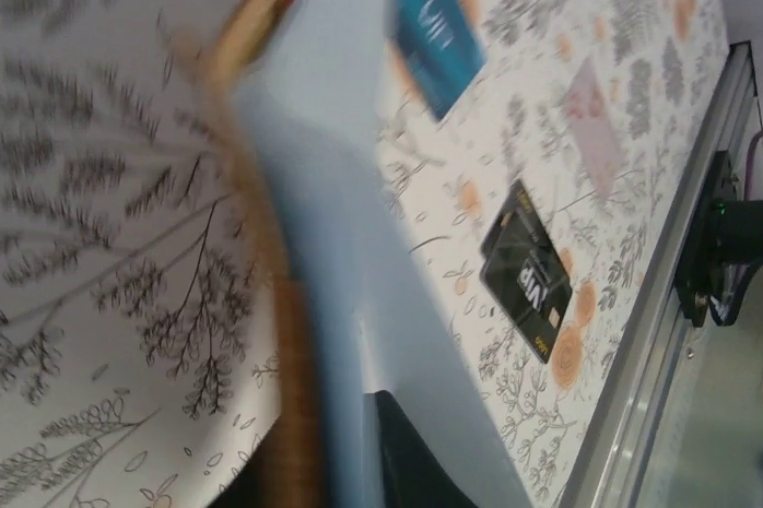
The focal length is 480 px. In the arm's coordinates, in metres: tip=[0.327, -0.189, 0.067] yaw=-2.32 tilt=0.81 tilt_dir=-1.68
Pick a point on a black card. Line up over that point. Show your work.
Black card: pixel (525, 278)
Going straight down, the gripper lands at: (215, 362)
Gap right in the picture ≈ 0.179 m
Gap up in the picture ≈ 0.018 m
Picture right, in the arm's axes = (cos(yaw), sin(yaw)) = (cos(-2.32), sin(-2.32)) = (-0.681, -0.732)
Picture up, in the arm's axes = (-sin(yaw), cos(yaw)) = (0.732, -0.681)
Move = gap right × picture right + gap up × picture up = 0.179 × (-0.681, -0.732) + 0.018 × (0.732, -0.681) = (-0.109, -0.143) m
Goal = tip + move = (0.327, -0.189) + (-0.109, -0.143) = (0.218, -0.332) m
Distance to move = √((-0.109)² + (-0.143)²) = 0.180 m
Lined up already (within 0.02 m)? 0.180 ≥ 0.02, so no
